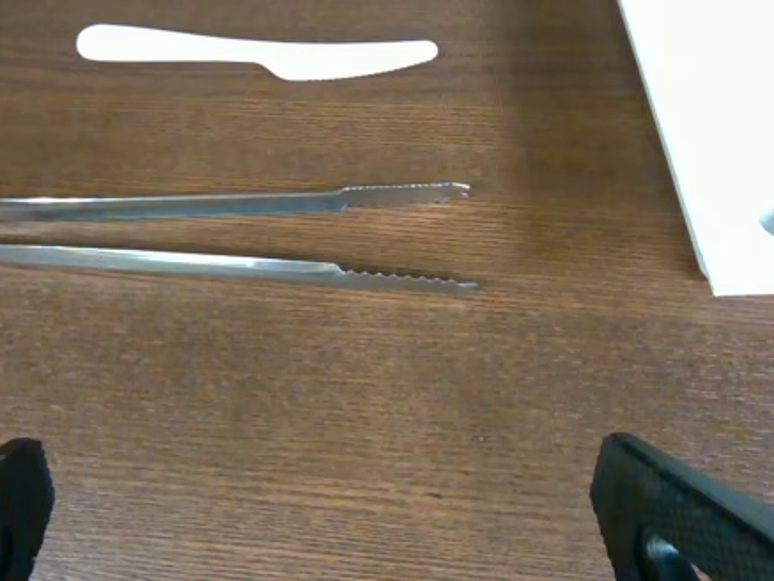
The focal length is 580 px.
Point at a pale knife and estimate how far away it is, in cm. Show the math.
Pixel: (254, 54)
Edge pixels: (76, 46), (418, 64)
Size in the image = sqrt((418 - 76)^2 + (64 - 46)^2) = 342 px
Real size ≈ 17.0 cm
Distance from the camera = focal length * real size / size in the image = 580 * 17.0 / 342 = 28.8 cm
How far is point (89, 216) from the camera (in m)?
0.241
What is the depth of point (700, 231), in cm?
15.8
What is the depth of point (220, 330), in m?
0.211
